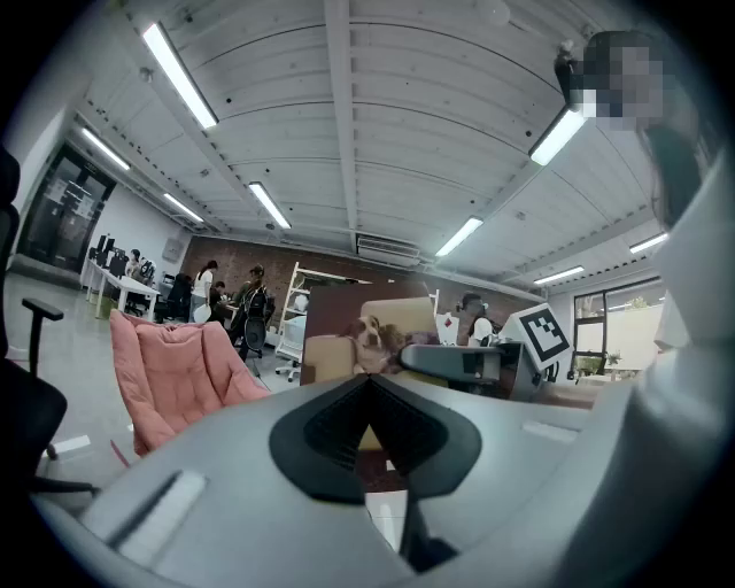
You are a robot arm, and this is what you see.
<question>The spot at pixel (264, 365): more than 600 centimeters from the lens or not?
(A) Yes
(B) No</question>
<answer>B</answer>
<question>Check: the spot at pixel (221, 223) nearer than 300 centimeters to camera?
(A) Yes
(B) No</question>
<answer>B</answer>
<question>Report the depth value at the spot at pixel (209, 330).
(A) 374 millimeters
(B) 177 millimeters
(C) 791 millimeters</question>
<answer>C</answer>
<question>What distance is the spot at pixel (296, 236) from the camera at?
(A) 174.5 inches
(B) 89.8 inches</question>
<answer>A</answer>
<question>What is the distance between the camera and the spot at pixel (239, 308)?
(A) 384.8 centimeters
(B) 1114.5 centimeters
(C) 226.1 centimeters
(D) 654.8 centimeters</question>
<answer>C</answer>
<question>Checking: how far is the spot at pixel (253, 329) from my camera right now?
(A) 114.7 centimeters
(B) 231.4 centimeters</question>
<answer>B</answer>
